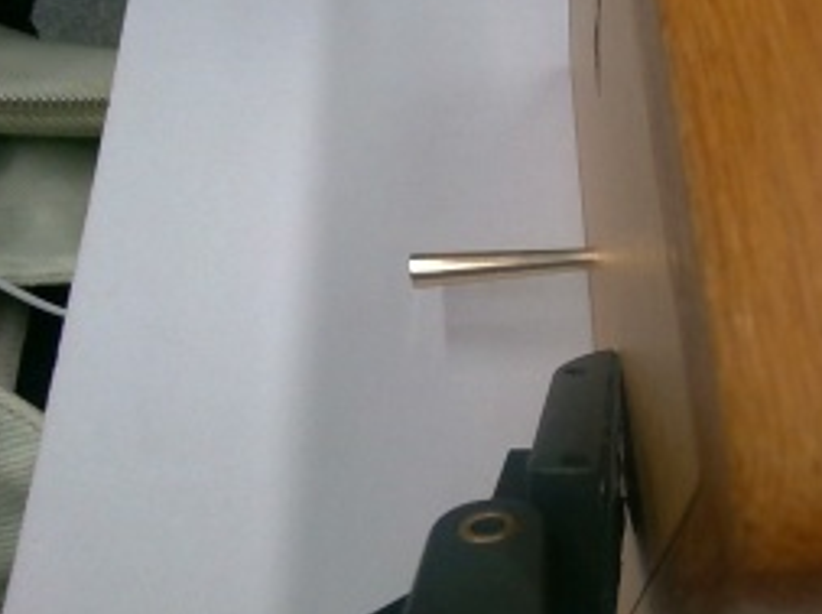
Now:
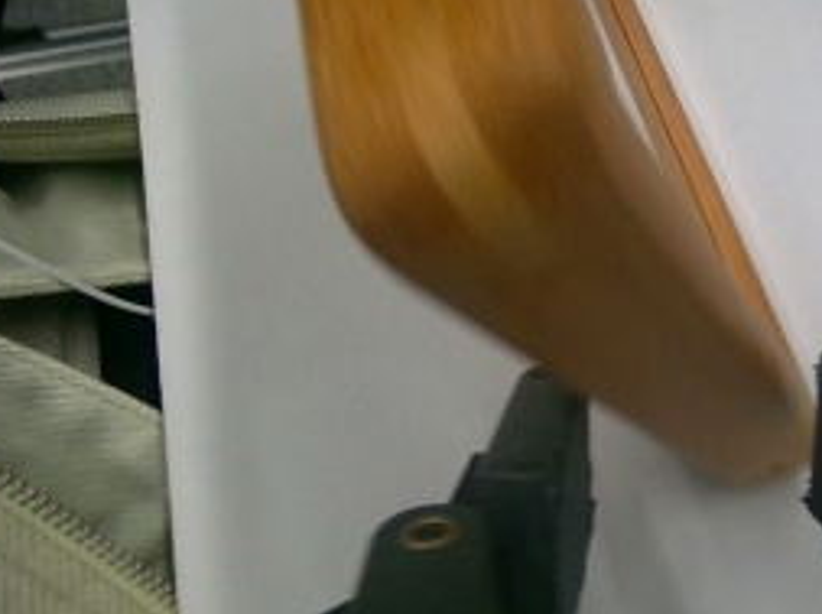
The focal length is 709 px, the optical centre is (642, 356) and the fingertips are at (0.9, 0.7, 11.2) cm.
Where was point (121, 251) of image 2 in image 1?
[68, 243]
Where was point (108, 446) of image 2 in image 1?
out of view
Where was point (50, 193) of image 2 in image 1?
[13, 164]
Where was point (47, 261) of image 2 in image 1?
out of view
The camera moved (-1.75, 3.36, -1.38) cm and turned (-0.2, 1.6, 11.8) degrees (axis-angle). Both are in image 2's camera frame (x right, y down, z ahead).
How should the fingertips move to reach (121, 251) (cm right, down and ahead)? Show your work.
Same point in image 1: (68, 243)
Lens distortion: small
Corrected for the turn = (68, 243) rotated by (0.2, -1.6, -11.8) degrees = (23, 363)
Disparity in y = 363 - 251 = 112 px
Pixels from centre = 363 - 356 = 7 px
Depth = (focal length * move down - pixels from centre * move ahead) / disparity = (709 * 3.36 - 7 * (-1.38)) / 112 = (2382.24 - (-9.66)) / 112 = 2391.9 / 112 = 21.4 cm
Right of the camera ~ -15.9 cm
Down from the camera ~ -3.2 cm
From the fingertips = (right, down, depth) - fingertips = (-15.9, -3.2, 21.4) - (0.9, 0.7, 11.2) = (-16.8, -3.9, 10.2) cm
Between the fingers? no
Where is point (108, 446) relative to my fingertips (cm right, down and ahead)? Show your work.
Same point in image 1: out of view, so can't triangulate
Estimated depth ~ 18.5 cm
Right of the camera ~ -14.1 cm
Down from the camera ~ 2.4 cm
From the fingertips = (right, down, depth) - fingertips = (-14.1, 2.4, 18.5) - (0.9, 0.7, 11.2) = (-15.0, 1.7, 7.3) cm
Between the fingers? no
